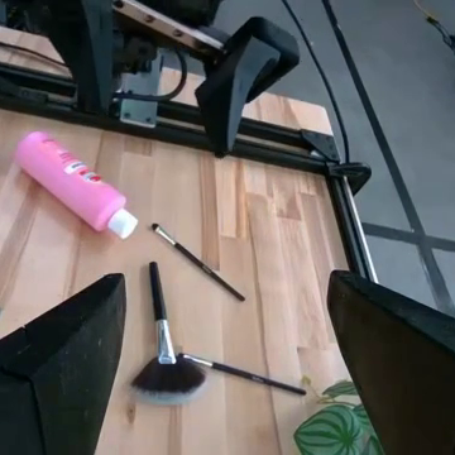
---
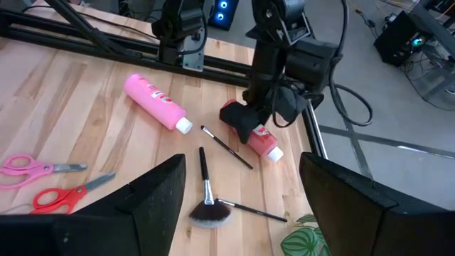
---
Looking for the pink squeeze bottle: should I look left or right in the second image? Left
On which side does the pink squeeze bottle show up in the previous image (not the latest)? Left
